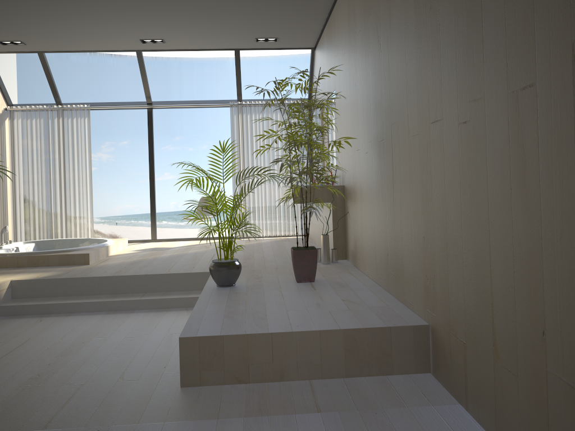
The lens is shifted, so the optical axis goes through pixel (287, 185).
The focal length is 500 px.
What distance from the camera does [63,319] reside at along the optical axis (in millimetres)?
4121

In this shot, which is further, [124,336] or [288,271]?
[288,271]

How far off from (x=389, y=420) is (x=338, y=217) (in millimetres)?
3059

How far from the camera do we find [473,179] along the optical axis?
212 cm

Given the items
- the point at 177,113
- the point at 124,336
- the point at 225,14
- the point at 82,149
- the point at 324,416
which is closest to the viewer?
the point at 324,416

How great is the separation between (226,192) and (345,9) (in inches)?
533

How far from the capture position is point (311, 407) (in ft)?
7.65

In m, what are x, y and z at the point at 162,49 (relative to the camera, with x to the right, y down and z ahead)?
(-1.74, -1.90, 6.93)

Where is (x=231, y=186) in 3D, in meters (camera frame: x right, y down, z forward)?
(-2.03, 0.03, 17.90)

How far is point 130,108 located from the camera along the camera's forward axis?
7.47 meters

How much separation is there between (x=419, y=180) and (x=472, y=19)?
3.24ft

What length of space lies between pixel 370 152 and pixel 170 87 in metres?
14.9

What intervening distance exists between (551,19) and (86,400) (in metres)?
2.60

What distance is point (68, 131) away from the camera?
7393 mm

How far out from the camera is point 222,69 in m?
17.9

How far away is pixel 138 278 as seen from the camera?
15.2ft

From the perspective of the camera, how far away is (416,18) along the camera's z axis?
2778 mm

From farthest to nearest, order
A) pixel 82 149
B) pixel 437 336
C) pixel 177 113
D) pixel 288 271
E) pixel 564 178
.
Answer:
pixel 177 113 → pixel 82 149 → pixel 288 271 → pixel 437 336 → pixel 564 178

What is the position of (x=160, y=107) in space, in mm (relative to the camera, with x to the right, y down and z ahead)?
(-1936, -1197, 7600)

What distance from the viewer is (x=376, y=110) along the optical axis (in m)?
3.73

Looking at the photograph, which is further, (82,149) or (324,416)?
(82,149)

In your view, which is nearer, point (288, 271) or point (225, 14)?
point (288, 271)

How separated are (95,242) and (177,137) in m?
11.3
